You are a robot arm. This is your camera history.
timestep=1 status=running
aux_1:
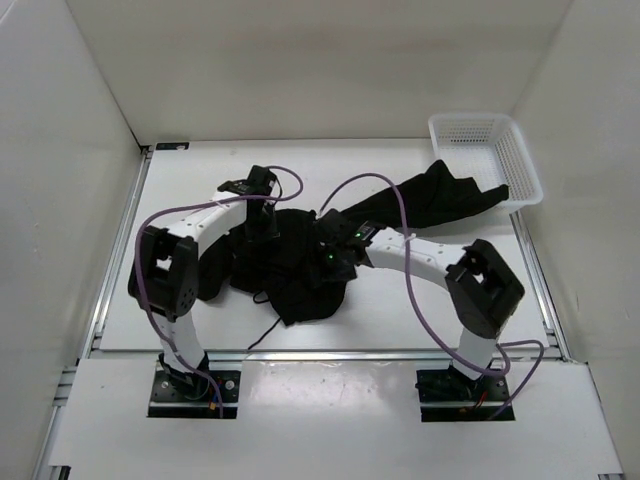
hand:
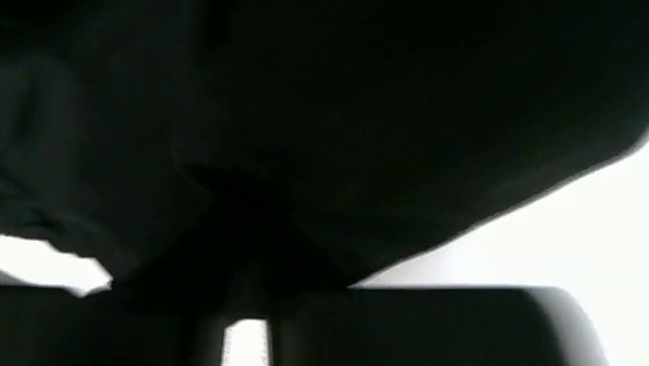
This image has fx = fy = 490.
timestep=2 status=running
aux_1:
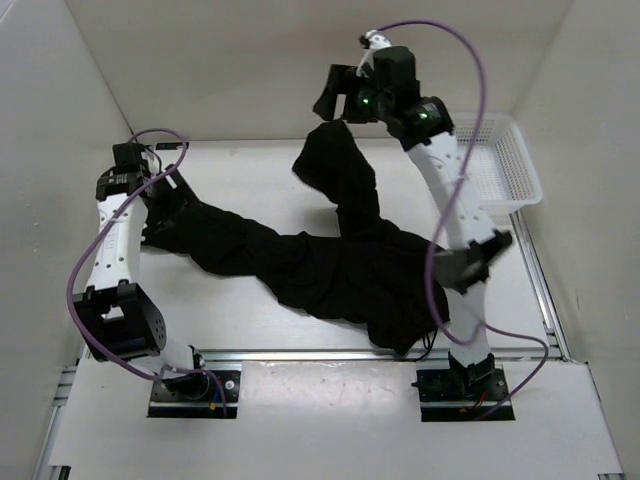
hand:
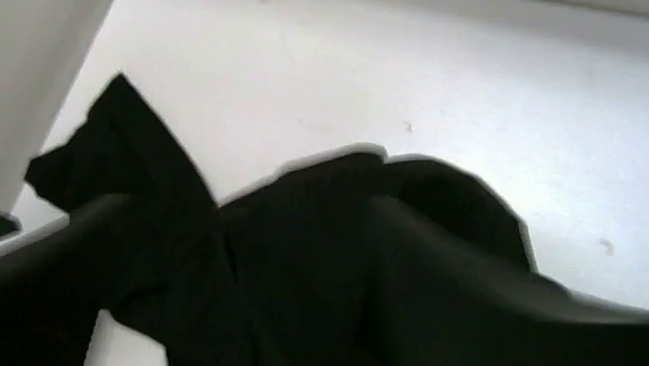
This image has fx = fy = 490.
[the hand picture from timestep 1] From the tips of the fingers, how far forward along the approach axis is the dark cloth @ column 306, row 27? 22 millimeters
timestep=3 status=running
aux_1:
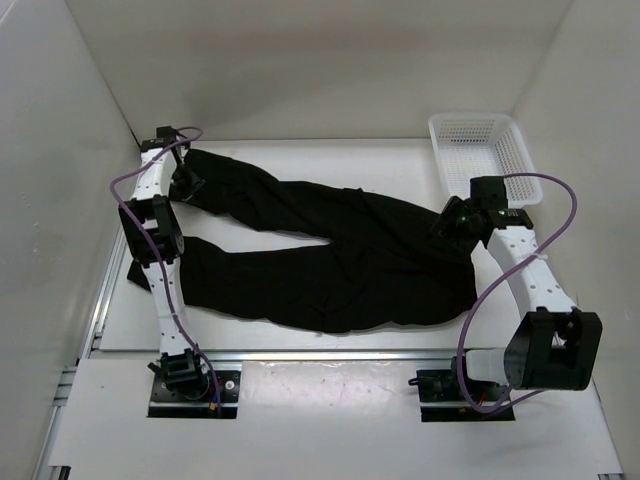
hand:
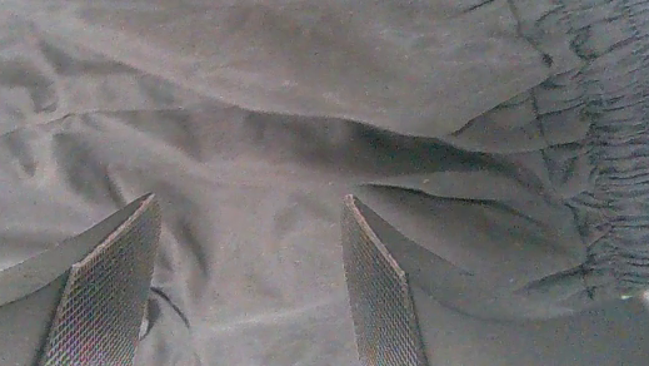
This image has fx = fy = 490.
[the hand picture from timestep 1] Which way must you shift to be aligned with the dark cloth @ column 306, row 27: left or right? right
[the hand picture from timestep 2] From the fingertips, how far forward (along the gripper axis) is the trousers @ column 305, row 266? 127 millimeters
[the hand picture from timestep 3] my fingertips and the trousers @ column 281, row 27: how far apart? 119 millimeters
